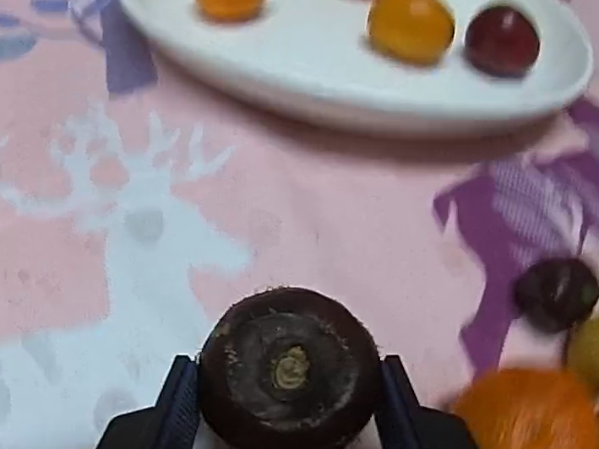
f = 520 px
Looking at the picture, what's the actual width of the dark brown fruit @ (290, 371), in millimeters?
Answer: Close to 40 mm.
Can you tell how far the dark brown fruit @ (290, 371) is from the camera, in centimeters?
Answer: Around 11.1 cm.
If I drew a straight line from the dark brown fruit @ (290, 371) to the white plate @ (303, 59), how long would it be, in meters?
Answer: ~0.165 m
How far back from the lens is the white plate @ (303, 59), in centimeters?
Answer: Around 23.1 cm.
